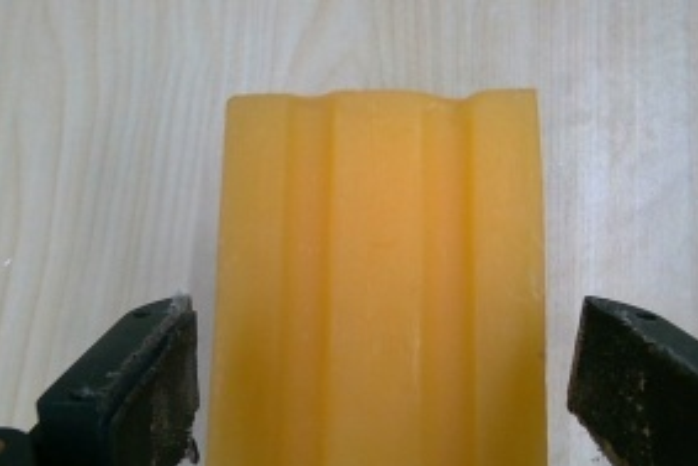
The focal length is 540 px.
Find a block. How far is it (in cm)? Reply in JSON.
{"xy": [383, 334], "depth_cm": 11.2}
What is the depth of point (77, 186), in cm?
22.0
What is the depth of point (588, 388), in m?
0.10
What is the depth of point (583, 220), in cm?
19.8
